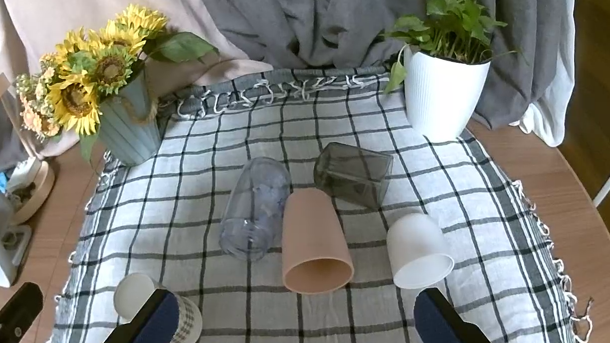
[request] The arm sets a ruler down so it separates the tan cup seen at x=304, y=242 from the frosted white cup seen at x=417, y=249. Which side of the ruler is the frosted white cup seen at x=417, y=249 on in the image, right or left?
[reply] right
[request] If the tan cup seen at x=304, y=242 stays put and the frosted white cup seen at x=417, y=249 is nudged so they separate, which way is the frosted white cup seen at x=417, y=249 nudged, left or right, as the camera sees it?
[reply] right
[request] If you had to point to where the white plant pot seen at x=442, y=91 isn't, would you point left or right of centre?
[reply] left
